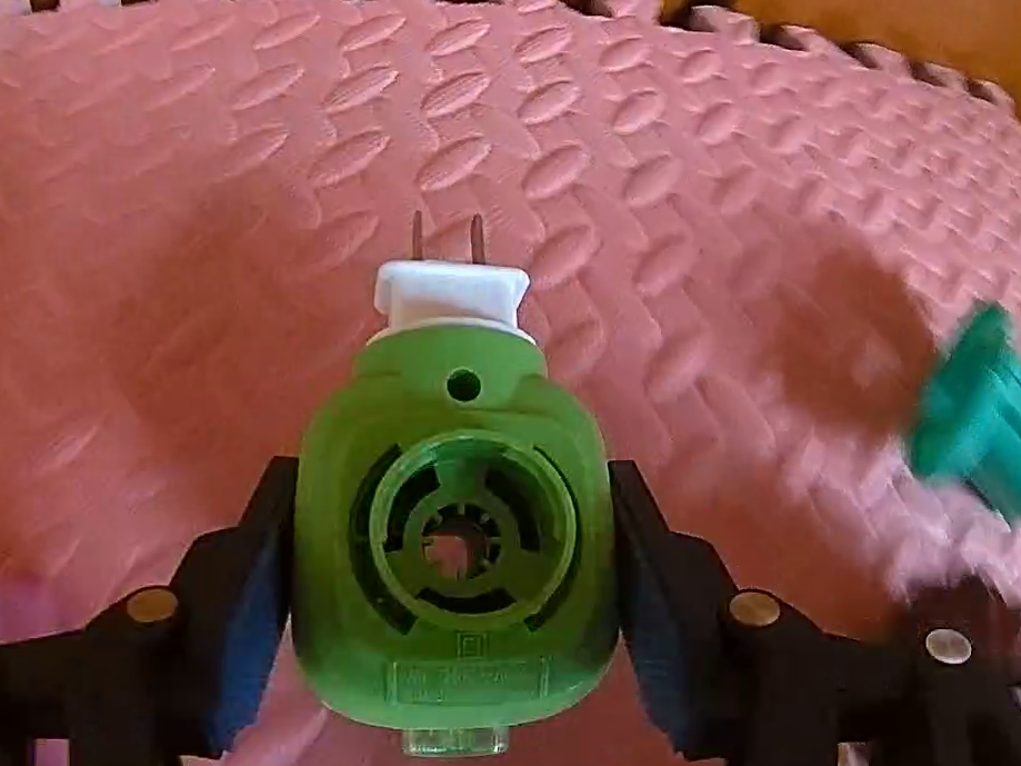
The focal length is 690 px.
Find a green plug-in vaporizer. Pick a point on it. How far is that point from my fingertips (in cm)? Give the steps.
Where the fingertips would meet: pixel (449, 472), depth ≈ 13.1 cm
Green plug-in vaporizer: pixel (452, 493), depth ≈ 9.7 cm
Ahead = object depth - fingertip depth = 9.7 - 13.1 = -3.4 cm
Right of the fingertips ≈ 0.1 cm
Down from the fingertips ≈ -0.6 cm
Total distance = sqrt(ahead^2 + right^2 + down^2) = sqrt((-3.4)^2 + 0.1^2 + (-0.6)^2) = 3.5 cm
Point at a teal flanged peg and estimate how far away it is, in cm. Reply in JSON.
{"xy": [989, 428], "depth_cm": 14.3}
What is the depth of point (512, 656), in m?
0.087
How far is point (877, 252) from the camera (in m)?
0.206
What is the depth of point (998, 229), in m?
0.222
